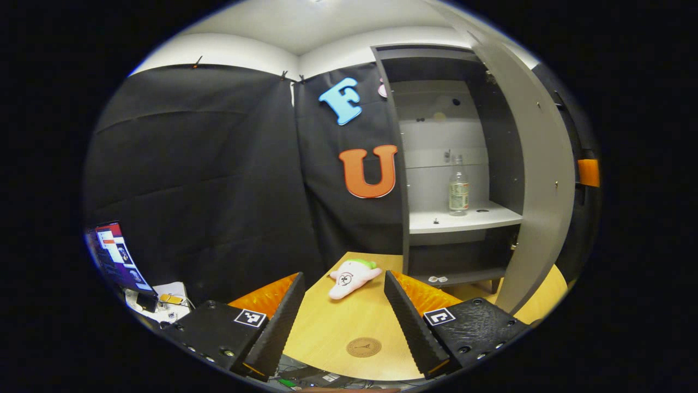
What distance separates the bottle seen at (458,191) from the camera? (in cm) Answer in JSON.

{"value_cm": 43.0}

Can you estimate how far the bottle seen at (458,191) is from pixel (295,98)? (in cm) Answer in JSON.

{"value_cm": 106.1}

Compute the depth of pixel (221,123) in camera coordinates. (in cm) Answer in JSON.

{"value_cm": 56.2}

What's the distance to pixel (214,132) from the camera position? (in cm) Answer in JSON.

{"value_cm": 54.2}

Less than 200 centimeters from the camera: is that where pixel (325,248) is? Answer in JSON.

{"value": true}

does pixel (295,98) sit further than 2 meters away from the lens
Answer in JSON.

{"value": false}

